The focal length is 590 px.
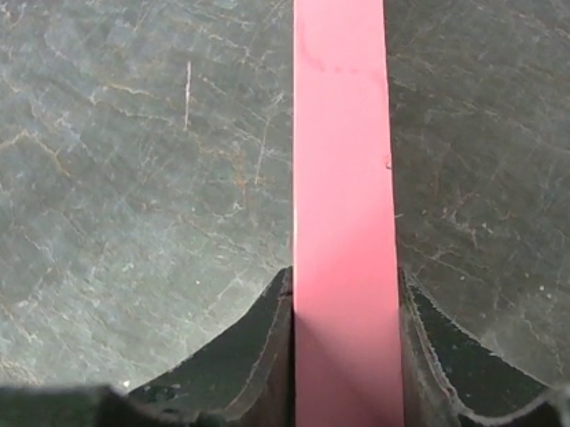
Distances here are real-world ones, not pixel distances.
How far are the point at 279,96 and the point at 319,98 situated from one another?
15.53 inches

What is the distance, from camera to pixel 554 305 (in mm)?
394

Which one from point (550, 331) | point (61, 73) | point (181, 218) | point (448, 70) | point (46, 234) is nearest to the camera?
point (550, 331)

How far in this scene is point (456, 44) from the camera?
47.3 cm

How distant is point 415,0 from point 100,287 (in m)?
0.362

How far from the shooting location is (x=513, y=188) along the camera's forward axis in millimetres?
425

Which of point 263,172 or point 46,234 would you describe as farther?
point 46,234

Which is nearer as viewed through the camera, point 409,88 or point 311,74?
point 311,74

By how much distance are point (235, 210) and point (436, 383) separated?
16.83 inches

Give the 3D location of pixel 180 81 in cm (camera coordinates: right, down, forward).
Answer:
(-9.3, -12.0, 55.4)

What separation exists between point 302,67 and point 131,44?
0.497m

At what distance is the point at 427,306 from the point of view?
11.0 centimetres

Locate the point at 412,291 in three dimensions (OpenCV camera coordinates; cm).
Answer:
(2.6, 1.6, 11.9)

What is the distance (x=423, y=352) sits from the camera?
88mm

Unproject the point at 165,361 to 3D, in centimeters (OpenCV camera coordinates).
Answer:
(-9.2, 11.7, 48.1)

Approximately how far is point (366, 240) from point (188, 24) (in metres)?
0.499

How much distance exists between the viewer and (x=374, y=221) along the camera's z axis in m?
0.120

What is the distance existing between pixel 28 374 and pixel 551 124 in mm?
469

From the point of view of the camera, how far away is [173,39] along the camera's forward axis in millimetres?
572

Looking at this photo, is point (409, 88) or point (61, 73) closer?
point (409, 88)

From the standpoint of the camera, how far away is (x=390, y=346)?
4.49 inches

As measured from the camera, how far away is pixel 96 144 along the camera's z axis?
0.565 m

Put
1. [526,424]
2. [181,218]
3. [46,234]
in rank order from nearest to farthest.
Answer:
1. [526,424]
2. [181,218]
3. [46,234]
